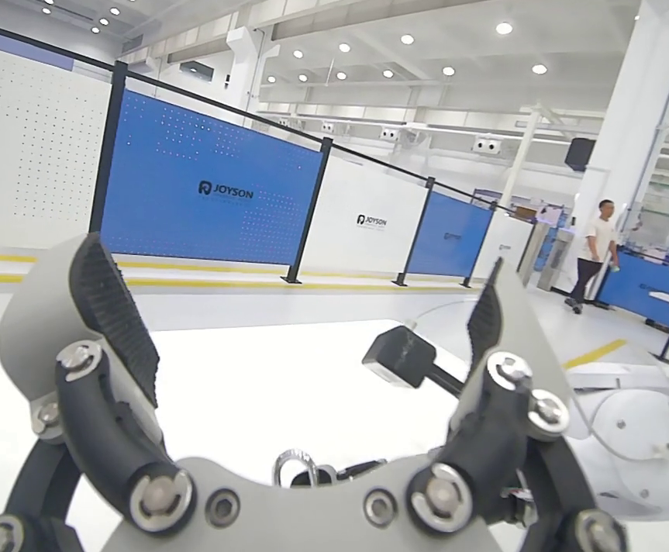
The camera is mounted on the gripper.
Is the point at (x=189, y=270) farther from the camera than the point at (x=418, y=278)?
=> no
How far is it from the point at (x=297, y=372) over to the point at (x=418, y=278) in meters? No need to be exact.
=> 3.9 meters
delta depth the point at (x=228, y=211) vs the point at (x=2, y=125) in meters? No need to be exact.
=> 0.9 meters
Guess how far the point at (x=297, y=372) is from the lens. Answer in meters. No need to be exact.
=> 0.6 meters
